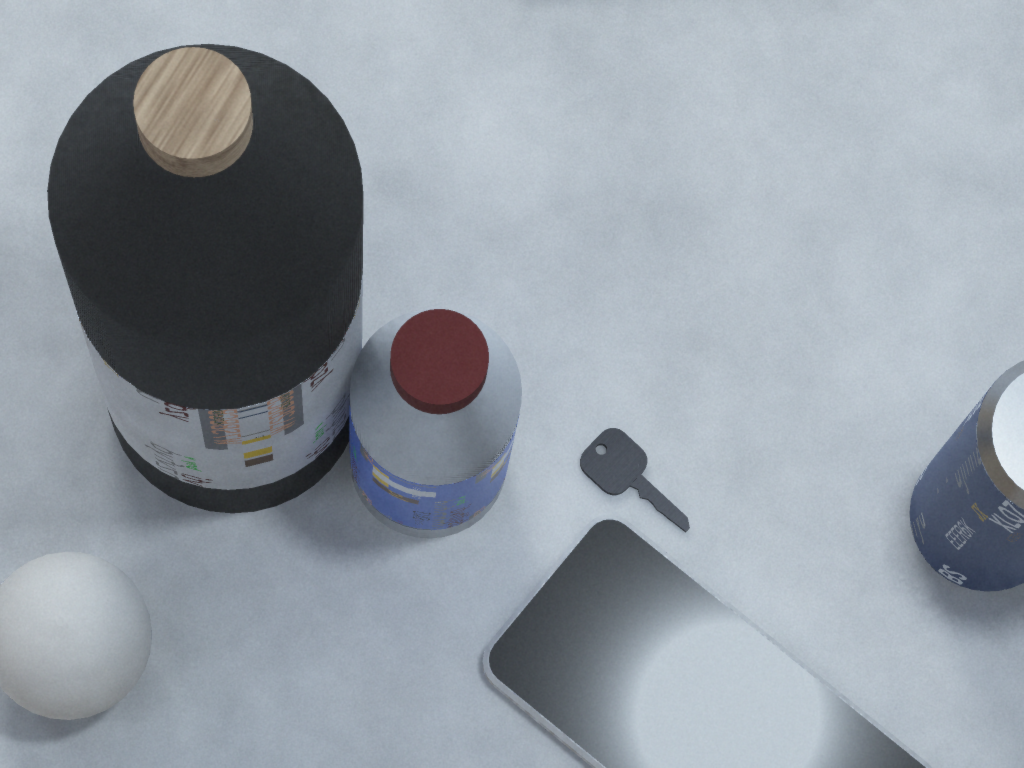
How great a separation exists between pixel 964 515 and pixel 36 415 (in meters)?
0.322

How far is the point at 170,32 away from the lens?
1.166m

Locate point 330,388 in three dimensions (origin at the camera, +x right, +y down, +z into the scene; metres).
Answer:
(-0.057, 0.001, 1.019)

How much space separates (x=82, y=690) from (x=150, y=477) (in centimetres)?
8.7

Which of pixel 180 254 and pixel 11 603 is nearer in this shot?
pixel 180 254

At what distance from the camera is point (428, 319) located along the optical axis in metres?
0.993

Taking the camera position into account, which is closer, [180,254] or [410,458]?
[180,254]

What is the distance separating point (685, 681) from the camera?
1111 mm

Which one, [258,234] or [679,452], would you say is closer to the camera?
[258,234]

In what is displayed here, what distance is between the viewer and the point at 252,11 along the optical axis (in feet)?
3.838

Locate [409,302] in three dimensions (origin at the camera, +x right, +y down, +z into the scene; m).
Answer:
(-0.036, -0.029, 1.147)

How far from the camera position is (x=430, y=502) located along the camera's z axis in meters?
1.068

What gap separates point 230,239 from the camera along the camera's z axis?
0.871m

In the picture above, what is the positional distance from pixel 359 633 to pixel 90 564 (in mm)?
100

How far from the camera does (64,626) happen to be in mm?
1058

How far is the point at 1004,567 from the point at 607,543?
0.446 ft

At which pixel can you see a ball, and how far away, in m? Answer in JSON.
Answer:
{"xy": [71, 635], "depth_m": 1.058}

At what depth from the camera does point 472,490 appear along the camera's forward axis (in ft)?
3.494
